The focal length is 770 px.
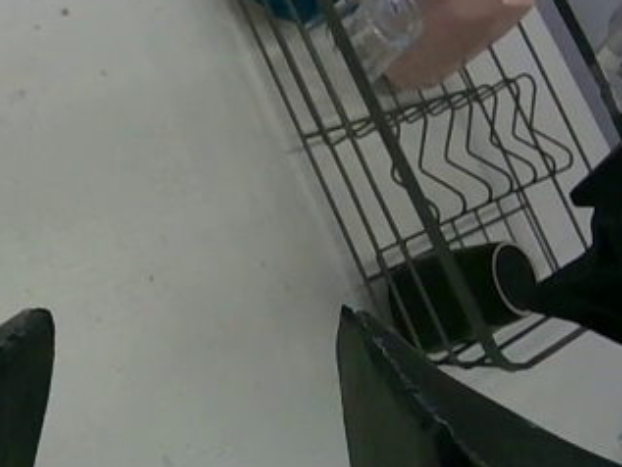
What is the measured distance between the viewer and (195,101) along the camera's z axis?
51.8cm

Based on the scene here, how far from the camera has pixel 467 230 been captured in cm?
64.1

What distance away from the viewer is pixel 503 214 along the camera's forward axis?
67.4 centimetres

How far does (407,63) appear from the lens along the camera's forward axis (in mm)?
595

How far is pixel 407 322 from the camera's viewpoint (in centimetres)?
52.3

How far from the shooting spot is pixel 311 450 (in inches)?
19.22

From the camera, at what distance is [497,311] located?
0.485 metres

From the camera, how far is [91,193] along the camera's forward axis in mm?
450

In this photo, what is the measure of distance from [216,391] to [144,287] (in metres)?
0.077

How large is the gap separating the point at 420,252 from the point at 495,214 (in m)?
0.100

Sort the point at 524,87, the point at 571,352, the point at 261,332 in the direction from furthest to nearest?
the point at 524,87 → the point at 571,352 → the point at 261,332

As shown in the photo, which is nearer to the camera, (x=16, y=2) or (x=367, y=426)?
(x=367, y=426)

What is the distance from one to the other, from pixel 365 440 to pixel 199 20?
468 mm

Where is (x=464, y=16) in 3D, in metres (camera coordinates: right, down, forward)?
(0.106, -0.152, 0.547)

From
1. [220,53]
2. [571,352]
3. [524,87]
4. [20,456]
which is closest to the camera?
[20,456]

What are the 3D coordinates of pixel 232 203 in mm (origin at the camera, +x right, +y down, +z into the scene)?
(-53, -20, 511)

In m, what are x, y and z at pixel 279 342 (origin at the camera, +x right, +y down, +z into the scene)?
(-0.021, 0.071, 0.499)

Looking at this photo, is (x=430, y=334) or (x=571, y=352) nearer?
(x=430, y=334)

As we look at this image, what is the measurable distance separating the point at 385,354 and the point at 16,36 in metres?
0.408

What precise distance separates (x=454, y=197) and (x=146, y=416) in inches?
13.03

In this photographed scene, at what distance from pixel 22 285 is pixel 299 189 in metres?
0.215

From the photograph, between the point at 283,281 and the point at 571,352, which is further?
the point at 571,352

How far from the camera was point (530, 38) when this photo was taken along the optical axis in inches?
31.43
